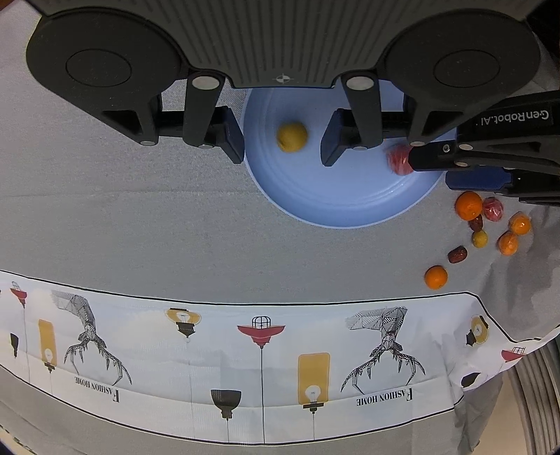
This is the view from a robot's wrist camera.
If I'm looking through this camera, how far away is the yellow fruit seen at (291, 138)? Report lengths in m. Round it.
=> 0.20
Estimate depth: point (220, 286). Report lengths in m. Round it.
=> 0.37
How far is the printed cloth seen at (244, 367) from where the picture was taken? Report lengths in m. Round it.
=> 0.42
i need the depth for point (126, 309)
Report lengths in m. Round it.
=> 0.40
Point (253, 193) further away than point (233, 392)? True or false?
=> False
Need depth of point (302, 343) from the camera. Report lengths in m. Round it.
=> 0.44
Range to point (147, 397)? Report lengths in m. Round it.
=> 0.38
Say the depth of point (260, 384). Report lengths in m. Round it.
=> 0.42
